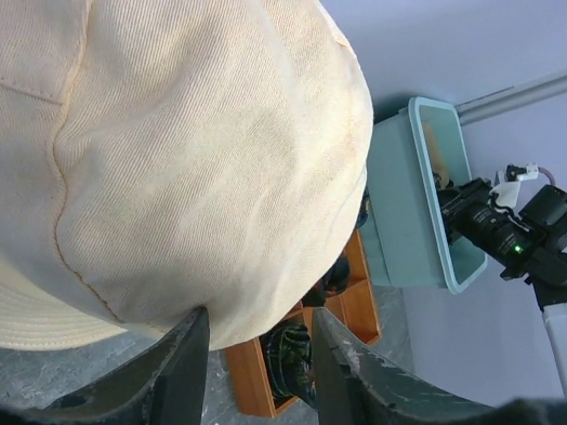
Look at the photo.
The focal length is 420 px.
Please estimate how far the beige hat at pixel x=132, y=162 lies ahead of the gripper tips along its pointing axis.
1.6 centimeters
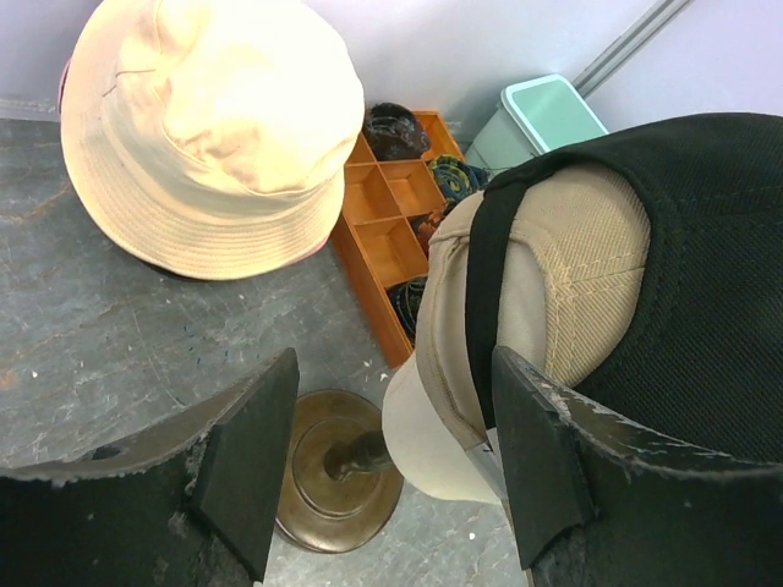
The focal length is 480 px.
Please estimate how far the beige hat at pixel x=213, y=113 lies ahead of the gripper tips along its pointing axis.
19.9 centimeters
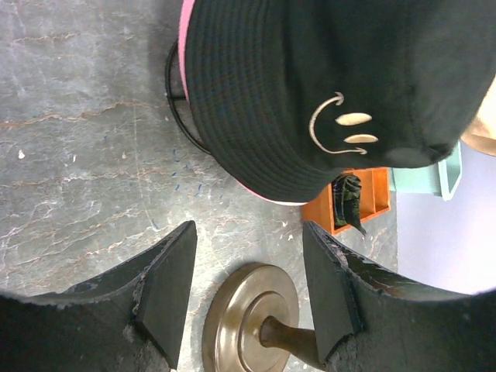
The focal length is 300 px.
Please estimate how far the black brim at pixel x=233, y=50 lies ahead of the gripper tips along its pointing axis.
11.9 centimeters
